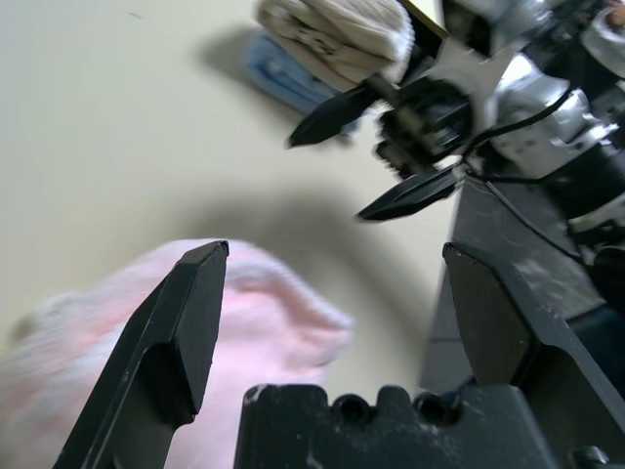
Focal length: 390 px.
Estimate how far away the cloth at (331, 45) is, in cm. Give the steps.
True size ≈ 13.9 cm
Edge pixels: (280, 45), (411, 45)
Size in pixels = 411 - 280 = 131 px
Depth = focal length * true size / size in pixels = 390 * 13.9 / 131 = 41.4 cm
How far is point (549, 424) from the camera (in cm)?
7.9
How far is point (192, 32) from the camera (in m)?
0.414
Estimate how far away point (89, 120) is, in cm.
29.3
